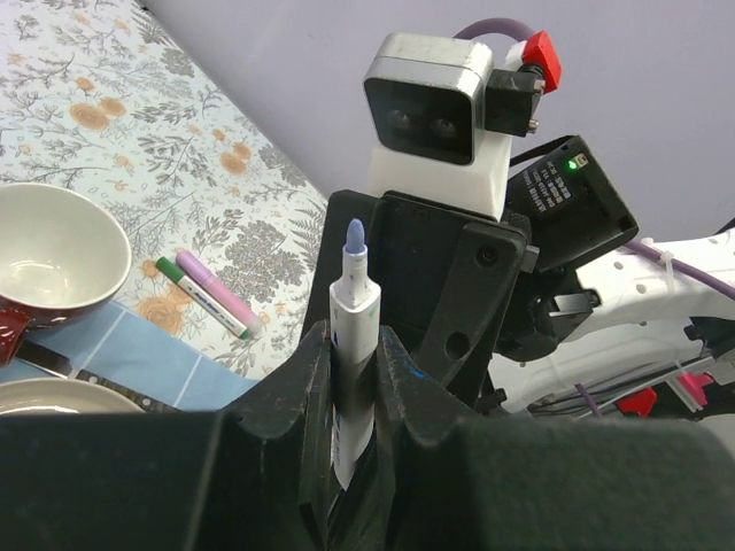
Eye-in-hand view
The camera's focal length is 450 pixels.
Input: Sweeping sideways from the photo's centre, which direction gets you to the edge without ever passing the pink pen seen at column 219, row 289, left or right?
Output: Right.
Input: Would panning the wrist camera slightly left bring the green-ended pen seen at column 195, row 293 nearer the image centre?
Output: Yes.
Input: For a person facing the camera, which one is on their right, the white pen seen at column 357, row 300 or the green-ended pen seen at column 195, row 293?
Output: The green-ended pen.
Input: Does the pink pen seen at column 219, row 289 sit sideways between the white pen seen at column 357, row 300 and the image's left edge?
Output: Yes.
